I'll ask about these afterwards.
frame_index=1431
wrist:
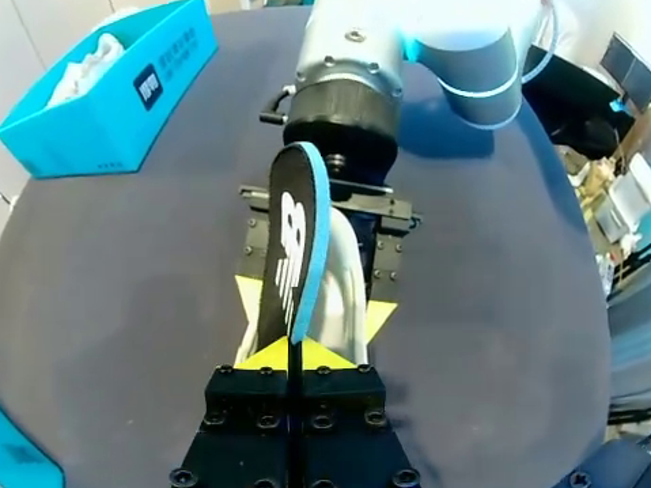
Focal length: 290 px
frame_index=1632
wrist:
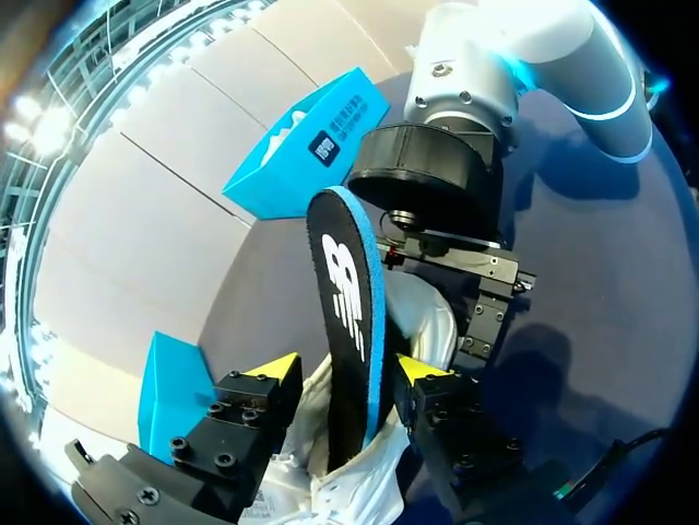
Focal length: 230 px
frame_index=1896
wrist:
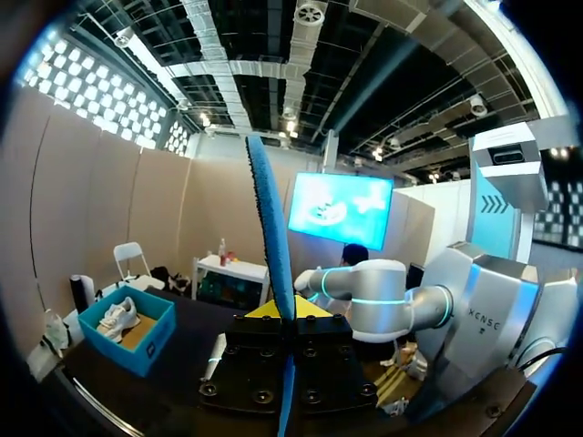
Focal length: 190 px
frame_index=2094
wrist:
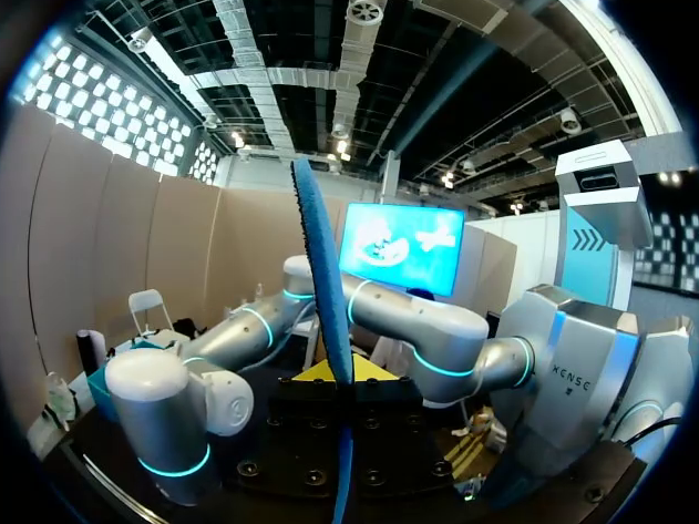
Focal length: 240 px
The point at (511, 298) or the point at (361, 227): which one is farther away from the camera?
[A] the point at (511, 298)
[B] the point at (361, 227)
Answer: A
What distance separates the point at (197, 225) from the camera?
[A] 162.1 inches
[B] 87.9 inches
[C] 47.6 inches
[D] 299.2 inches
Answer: B
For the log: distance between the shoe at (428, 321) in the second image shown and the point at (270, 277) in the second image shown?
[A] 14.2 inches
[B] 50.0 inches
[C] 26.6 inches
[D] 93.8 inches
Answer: A
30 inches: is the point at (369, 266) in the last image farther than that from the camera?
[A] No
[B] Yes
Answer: B
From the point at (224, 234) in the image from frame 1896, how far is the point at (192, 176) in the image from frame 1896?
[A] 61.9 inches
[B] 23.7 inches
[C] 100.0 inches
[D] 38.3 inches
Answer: D
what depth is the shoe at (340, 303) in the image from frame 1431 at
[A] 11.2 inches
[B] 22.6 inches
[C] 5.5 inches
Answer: C
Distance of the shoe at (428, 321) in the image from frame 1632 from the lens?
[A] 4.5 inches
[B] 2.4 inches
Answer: A
